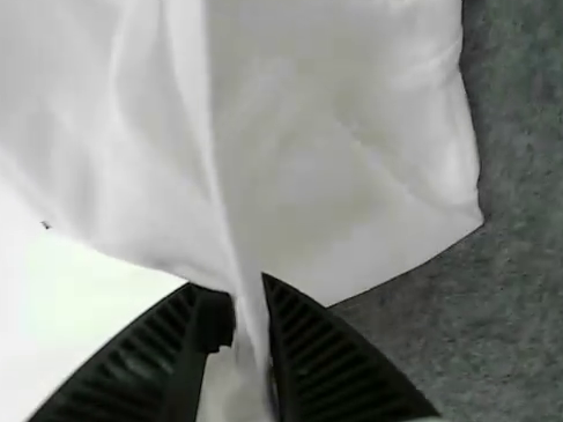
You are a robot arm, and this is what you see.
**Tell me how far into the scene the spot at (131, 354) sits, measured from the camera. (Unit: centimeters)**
The camera is 9.7 cm from the spot at (131, 354).

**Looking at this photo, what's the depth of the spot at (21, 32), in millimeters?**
That's 151 mm.

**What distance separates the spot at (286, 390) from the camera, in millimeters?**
It's 93 mm away.

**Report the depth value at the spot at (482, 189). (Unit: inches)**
Approximately 7.3 in.

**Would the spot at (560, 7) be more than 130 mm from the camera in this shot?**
yes

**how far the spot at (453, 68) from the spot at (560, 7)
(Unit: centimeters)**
I'd say 4.1 cm.

